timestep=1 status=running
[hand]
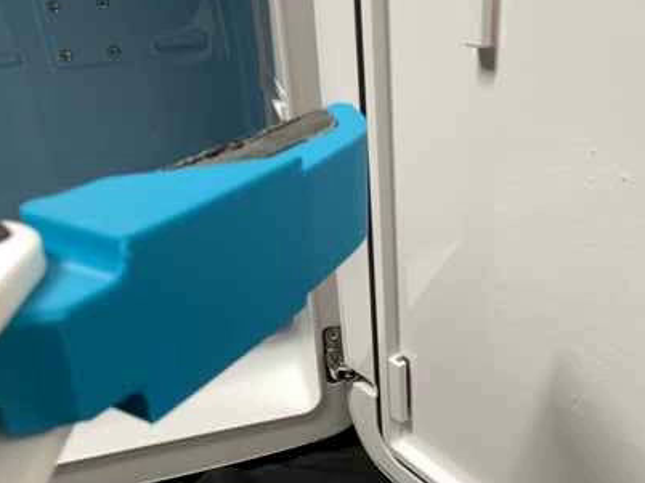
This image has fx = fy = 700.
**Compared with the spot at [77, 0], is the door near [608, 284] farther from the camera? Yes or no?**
No

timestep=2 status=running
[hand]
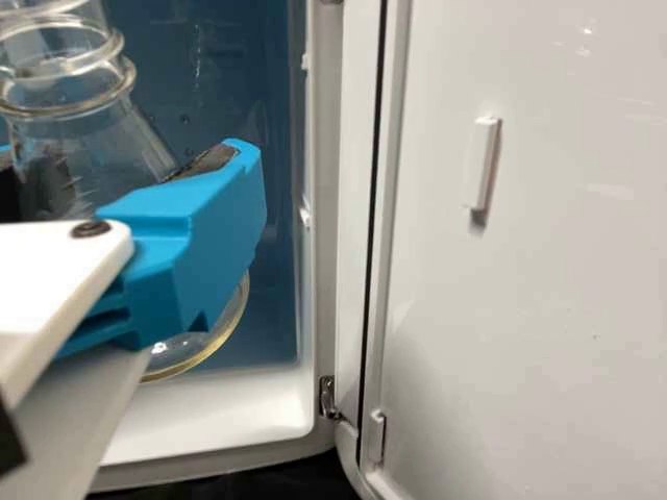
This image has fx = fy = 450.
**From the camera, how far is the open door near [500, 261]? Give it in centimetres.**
Approximately 17.5cm

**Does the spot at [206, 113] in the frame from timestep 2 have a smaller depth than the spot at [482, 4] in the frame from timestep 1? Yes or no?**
No

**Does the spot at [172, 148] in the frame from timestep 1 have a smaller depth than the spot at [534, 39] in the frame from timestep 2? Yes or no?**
No

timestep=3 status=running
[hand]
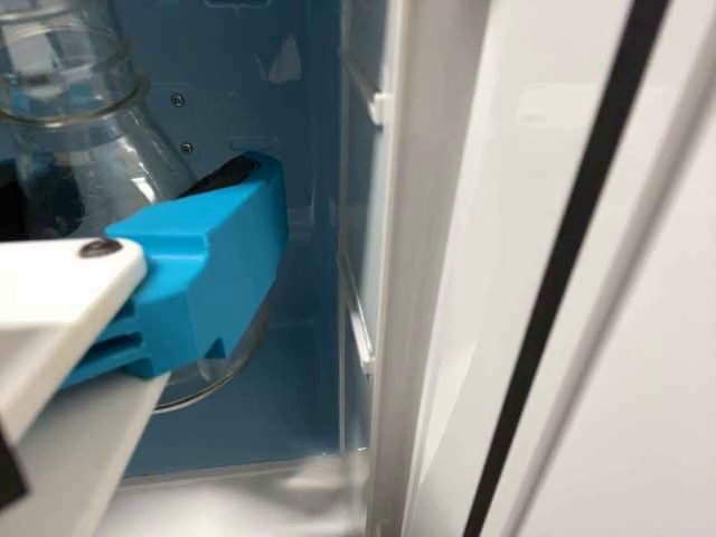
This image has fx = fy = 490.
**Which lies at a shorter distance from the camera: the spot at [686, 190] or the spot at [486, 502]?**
The spot at [686, 190]

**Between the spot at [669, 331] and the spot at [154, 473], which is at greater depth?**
The spot at [154, 473]

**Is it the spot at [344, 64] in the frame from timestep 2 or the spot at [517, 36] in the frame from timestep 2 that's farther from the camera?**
The spot at [344, 64] in the frame from timestep 2

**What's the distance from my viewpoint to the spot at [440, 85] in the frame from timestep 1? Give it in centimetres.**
Approximately 23.9cm

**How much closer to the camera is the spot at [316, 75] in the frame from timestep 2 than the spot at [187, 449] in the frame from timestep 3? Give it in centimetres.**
8.8cm

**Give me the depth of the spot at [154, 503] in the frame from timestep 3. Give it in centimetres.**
Approximately 29.2cm

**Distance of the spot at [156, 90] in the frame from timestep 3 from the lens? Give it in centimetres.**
Approximately 30.1cm

